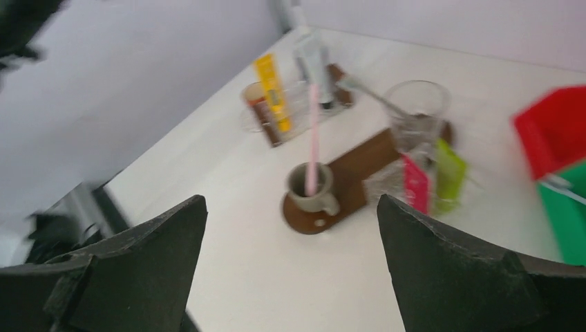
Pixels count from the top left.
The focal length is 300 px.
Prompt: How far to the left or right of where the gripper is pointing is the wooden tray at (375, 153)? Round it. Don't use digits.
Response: Right by five inches.

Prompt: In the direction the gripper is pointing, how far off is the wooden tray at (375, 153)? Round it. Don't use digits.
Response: Nine inches.

